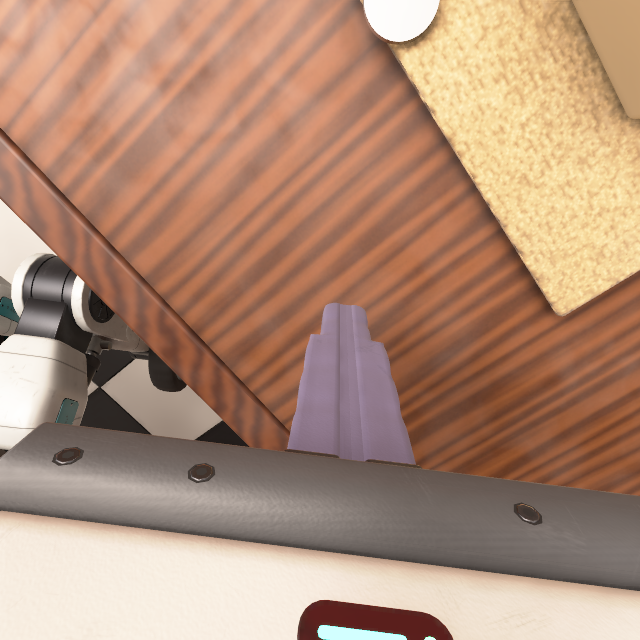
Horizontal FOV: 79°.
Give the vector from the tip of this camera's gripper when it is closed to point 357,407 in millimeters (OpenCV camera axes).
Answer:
(-1, 23, -93)

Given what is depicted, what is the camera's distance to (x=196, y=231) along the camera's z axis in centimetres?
26.1

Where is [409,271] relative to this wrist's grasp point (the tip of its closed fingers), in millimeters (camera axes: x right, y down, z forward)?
(49, -36, 56)

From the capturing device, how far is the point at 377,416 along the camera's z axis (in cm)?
11.0

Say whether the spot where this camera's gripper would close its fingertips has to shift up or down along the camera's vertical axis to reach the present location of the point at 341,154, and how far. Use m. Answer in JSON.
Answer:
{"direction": "up", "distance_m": 0.105}

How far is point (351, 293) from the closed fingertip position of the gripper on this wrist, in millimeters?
68

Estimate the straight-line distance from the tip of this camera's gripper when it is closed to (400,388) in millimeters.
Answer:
113

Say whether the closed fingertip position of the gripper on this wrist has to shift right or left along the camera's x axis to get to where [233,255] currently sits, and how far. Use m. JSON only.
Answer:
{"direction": "left", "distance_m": 0.071}

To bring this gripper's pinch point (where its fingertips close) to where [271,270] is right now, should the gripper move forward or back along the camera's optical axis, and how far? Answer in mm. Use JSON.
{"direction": "forward", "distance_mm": 60}

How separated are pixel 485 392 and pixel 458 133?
0.600 ft

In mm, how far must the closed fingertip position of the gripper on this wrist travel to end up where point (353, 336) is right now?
44

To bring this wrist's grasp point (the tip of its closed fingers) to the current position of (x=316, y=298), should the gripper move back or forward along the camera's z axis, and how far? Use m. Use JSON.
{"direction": "forward", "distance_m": 0.066}

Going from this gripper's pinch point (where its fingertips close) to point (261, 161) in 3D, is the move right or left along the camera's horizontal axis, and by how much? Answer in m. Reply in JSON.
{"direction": "left", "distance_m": 0.049}

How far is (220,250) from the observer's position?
0.869ft

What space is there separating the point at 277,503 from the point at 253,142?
227 mm

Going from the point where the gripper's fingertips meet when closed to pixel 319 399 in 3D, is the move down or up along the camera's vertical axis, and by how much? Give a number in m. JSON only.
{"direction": "down", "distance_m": 0.021}

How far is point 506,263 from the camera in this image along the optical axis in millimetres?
260

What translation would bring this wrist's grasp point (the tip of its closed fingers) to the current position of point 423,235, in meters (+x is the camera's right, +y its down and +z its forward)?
(0.056, -0.058, 0.048)

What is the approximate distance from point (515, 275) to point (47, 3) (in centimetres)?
32.4

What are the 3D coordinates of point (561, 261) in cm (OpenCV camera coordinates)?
(15.1, -3.7, 24.4)
